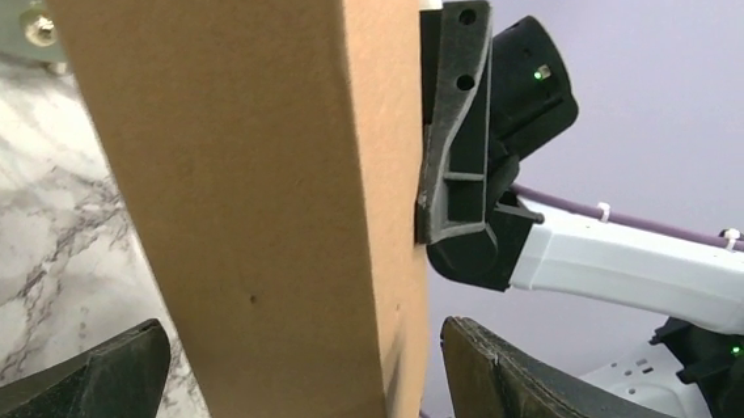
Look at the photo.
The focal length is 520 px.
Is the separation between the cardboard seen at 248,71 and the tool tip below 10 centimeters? yes
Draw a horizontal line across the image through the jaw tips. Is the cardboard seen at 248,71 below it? no
